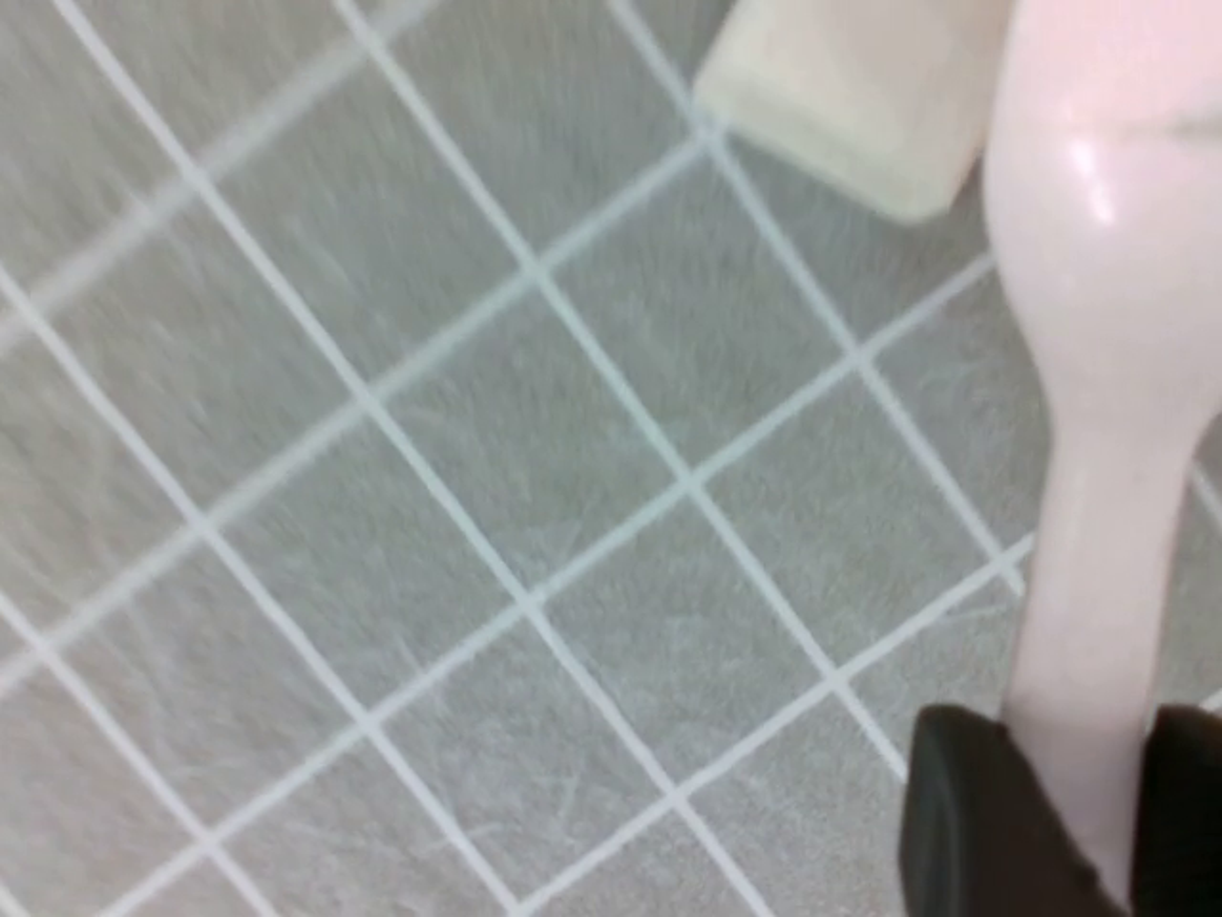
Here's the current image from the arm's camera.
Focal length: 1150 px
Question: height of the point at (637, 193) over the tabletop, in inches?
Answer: 0.0

